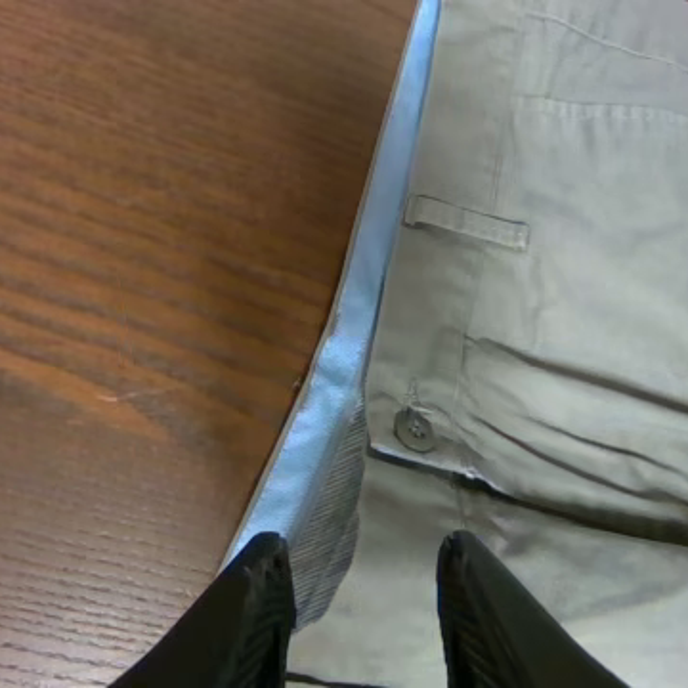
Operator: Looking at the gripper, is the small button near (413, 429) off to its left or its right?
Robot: right
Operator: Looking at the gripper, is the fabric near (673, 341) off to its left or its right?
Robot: right
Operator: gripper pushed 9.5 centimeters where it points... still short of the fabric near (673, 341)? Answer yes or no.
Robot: Yes.
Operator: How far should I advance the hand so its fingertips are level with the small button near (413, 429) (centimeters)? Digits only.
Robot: 12.5
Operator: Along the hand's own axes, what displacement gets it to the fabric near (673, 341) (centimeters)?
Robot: right 13.2; down 4.3; forward 16.8
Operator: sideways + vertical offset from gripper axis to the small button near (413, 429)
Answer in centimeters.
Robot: right 1.8; down 5.8
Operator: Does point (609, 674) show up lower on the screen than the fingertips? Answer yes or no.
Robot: Yes.
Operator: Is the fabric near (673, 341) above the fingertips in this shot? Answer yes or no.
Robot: Yes.
